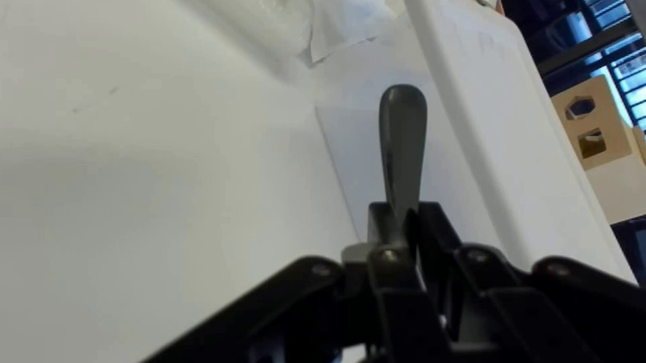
Relative to the camera, the surface at column 246, row 218 is deeper than the silver spoon located at column 404, row 127 by 12.3 cm.
The vector from the surface at column 449, row 348 to the silver spoon located at column 404, row 127 has a length of 10.1 cm.
The surface at column 601, row 32 has a depth from the camera of 299.6 cm.
